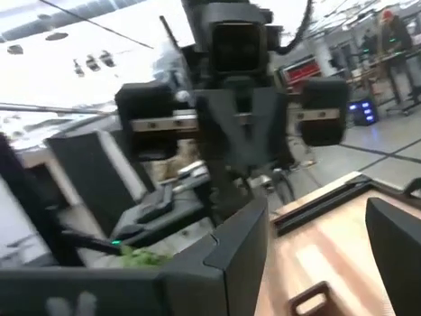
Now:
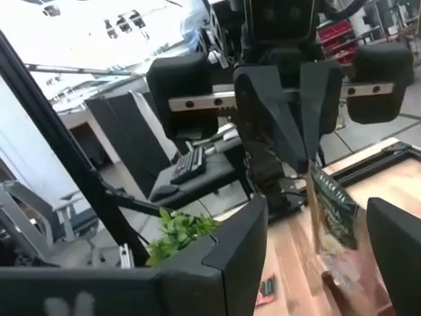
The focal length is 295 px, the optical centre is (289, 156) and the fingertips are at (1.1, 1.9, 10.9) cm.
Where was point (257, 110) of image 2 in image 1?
[214, 129]
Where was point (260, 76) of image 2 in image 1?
[216, 98]
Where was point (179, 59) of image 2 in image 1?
[144, 84]
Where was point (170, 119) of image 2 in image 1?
[132, 140]
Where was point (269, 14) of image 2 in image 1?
[228, 50]
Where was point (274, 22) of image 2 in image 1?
[231, 56]
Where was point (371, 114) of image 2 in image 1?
[320, 137]
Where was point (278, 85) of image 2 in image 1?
[233, 107]
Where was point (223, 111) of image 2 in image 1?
[184, 133]
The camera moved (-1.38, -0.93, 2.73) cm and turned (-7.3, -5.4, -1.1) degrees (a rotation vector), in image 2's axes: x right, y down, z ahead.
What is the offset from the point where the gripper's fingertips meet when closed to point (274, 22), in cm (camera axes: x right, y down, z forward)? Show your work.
In image 1: (231, 56)
Lens distortion: too large to triangulate
Depth by eye: about 21.2 cm
Right of the camera: about -1.1 cm
Down from the camera: about -9.8 cm
Offset = (right, down, depth) - fingertips = (-1.1, -9.8, 21.2) - (1.1, 1.9, 10.9) = (-2.2, -11.7, 10.3) cm
Between the fingers? no
